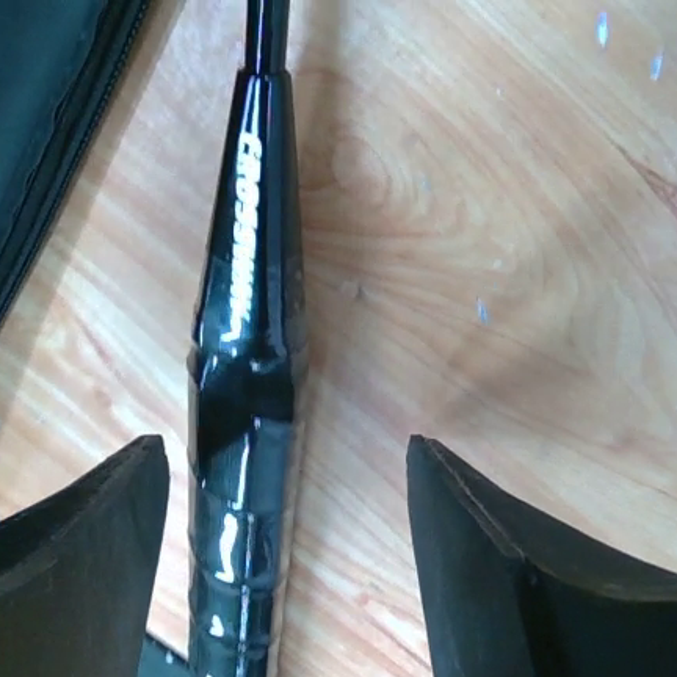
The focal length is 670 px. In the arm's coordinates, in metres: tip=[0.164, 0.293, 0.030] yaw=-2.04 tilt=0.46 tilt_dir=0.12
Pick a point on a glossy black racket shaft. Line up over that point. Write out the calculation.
Glossy black racket shaft: pixel (249, 333)
Going straight down, the gripper lands at: (259, 453)
Offset right in the picture: about 0.003 m
Offset up in the picture: about 0.034 m
Picture right, in the arm's axes = (cos(yaw), sin(yaw)) = (cos(-2.04), sin(-2.04)) = (-0.452, -0.892)
Picture up, in the arm's axes = (-sin(yaw), cos(yaw)) = (0.892, -0.452)
Move = offset right * picture right + offset up * picture up = 0.003 * (-0.452, -0.892) + 0.034 * (0.892, -0.452) = (0.029, -0.018) m
New position = tip + move = (0.164, 0.293) + (0.029, -0.018) = (0.193, 0.275) m
Distance to move = sqrt(0.029^2 + (-0.018)^2) = 0.034 m
Lined up before moving (within 0.02 m)? 0.034 >= 0.02, so no
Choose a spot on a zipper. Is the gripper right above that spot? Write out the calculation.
Zipper: pixel (32, 238)
Going straight down, the gripper lands at: (259, 453)
Offset right in the picture: about -0.060 m
Offset up in the picture: about 0.039 m
Picture right, in the arm's axes = (cos(yaw), sin(yaw)) = (cos(-2.04), sin(-2.04)) = (-0.452, -0.892)
Picture up, in the arm's axes = (-sin(yaw), cos(yaw)) = (0.892, -0.452)
Move = offset right * picture right + offset up * picture up = -0.060 * (-0.452, -0.892) + 0.039 * (0.892, -0.452) = (0.062, 0.036) m
New position = tip + move = (0.164, 0.293) + (0.062, 0.036) = (0.226, 0.329) m
Distance to move = sqrt(0.062^2 + 0.036^2) = 0.072 m
Lined up (within 0.02 m)? 0.072 >= 0.02, so no
